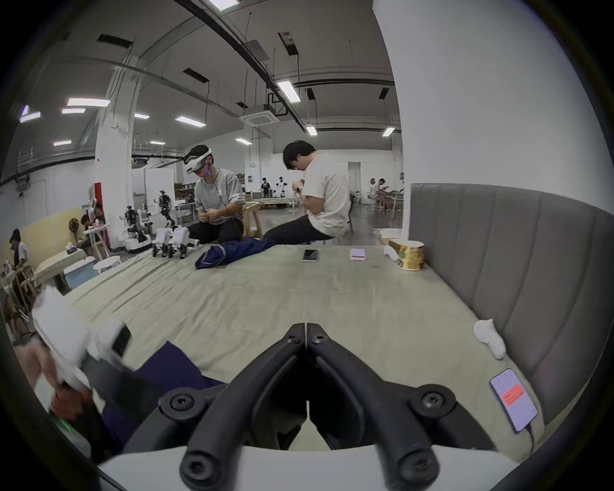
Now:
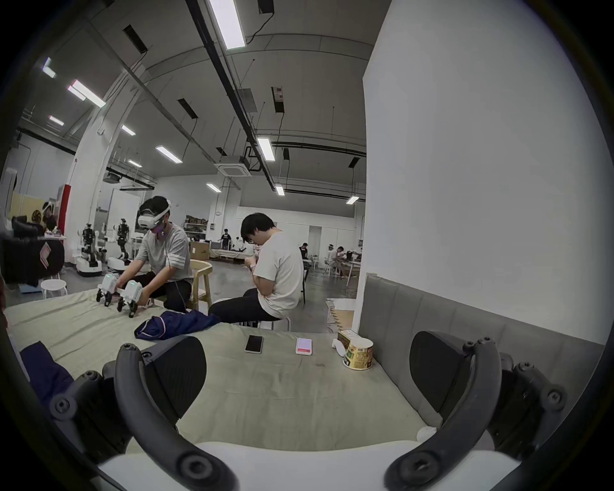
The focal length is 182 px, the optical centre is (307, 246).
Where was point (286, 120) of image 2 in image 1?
[303, 61]
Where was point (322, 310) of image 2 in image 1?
[370, 239]
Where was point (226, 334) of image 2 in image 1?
[282, 252]
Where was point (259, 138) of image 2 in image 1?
[279, 82]
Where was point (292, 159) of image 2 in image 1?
[318, 98]
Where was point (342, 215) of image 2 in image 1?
[380, 149]
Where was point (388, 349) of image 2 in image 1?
[437, 252]
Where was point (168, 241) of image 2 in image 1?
[216, 182]
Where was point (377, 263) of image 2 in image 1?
[418, 174]
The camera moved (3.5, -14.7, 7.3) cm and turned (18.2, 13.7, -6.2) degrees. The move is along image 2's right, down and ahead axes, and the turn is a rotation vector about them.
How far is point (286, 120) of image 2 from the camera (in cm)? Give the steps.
Match in image 1: (303, 61)
Lens distortion: too large to triangulate
Estimated depth: about 538.6 cm
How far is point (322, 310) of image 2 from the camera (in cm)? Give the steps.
Match in image 1: (370, 239)
Lens distortion: small
Corrected for the turn = (370, 239) rotated by (-18.2, -13.7, 6.2) degrees = (323, 302)
Parallax in y = 302 - 310 = -8 px, too small to triangulate
Estimated depth: about 304.0 cm
